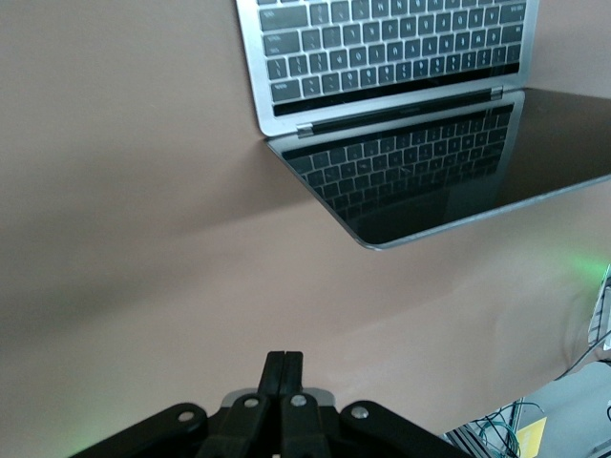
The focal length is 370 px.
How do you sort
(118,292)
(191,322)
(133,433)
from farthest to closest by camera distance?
(191,322) → (118,292) → (133,433)

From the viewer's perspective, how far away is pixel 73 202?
306mm

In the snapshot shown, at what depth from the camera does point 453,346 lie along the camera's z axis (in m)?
0.565

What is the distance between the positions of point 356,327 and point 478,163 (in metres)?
0.292

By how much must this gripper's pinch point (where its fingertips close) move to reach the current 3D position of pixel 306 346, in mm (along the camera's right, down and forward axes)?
(8, 79, 296)

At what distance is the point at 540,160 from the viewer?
0.239 metres

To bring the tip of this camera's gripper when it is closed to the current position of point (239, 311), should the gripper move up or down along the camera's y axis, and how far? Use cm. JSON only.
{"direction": "down", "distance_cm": 2.4}

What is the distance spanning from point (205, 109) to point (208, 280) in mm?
167

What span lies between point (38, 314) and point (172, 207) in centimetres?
15.6

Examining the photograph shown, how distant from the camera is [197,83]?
302mm

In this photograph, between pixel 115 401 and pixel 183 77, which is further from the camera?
pixel 115 401

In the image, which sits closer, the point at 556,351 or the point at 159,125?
the point at 159,125

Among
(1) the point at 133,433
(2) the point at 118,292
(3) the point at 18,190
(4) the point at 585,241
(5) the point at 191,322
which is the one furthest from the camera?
(4) the point at 585,241

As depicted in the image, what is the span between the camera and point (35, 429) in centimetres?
38.0

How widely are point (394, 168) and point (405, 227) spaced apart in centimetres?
7.6

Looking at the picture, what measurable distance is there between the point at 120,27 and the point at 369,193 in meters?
0.223

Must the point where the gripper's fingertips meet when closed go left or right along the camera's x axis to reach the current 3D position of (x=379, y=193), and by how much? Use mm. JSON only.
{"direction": "right", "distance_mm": 52}

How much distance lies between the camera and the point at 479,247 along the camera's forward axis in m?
0.495

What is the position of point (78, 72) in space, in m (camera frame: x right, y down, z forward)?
(-0.171, -0.120, 0.272)

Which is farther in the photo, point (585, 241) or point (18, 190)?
point (585, 241)

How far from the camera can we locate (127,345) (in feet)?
1.234

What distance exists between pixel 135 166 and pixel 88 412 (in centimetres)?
27.7

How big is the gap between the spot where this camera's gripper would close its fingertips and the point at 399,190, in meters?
0.120

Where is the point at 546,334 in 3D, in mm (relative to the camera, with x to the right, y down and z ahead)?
(417, 178, 643)

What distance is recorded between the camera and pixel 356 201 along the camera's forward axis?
20.8 centimetres

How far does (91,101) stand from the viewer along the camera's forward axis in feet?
0.926

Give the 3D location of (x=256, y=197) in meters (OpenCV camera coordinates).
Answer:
(-0.050, -0.034, 0.359)
